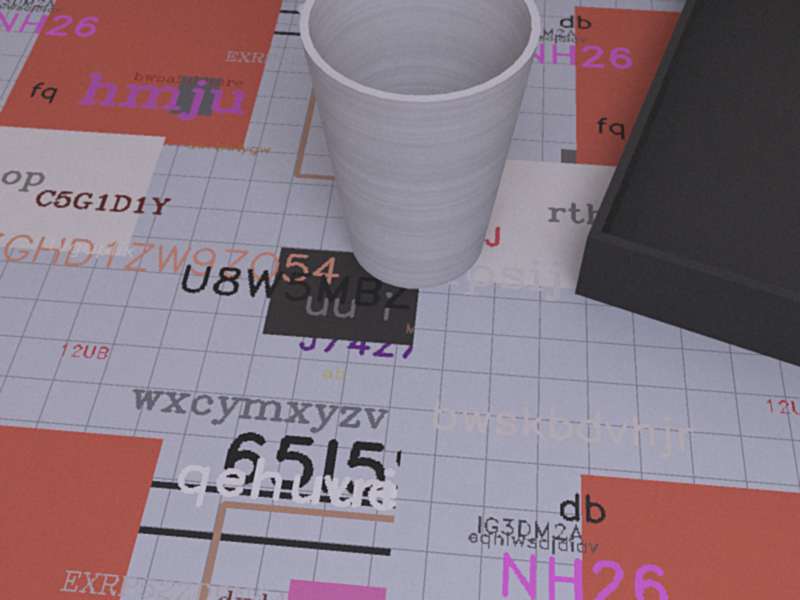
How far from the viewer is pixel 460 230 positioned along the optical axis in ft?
1.287

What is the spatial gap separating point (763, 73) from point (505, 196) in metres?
0.156

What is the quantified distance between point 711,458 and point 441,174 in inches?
5.76

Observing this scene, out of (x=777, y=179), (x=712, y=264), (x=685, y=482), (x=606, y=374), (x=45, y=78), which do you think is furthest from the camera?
(x=45, y=78)

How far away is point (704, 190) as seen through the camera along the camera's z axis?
45.1 centimetres

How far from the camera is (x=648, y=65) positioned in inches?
19.98

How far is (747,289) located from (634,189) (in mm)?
92

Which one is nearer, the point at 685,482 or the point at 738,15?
the point at 685,482

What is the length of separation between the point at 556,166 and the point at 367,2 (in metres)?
0.131

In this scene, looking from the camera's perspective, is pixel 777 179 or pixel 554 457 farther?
pixel 777 179

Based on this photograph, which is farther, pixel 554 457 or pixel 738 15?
pixel 738 15

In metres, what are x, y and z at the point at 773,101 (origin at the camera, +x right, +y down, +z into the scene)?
(0.182, -0.097, 0.486)

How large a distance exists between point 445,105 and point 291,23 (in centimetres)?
23.2

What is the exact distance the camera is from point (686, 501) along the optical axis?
36.2 centimetres

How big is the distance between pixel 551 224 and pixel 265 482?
172 mm

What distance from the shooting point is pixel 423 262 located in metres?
0.404

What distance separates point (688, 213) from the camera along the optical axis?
1.452ft

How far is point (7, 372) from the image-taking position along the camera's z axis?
397 millimetres

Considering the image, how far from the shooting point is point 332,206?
45.0 cm

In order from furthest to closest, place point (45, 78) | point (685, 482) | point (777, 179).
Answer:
point (45, 78)
point (777, 179)
point (685, 482)

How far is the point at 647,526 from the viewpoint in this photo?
356 mm

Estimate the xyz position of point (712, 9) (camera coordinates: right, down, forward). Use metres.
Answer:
(0.166, -0.154, 0.530)

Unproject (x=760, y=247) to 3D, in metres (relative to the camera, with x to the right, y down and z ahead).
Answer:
(0.155, -0.023, 0.430)
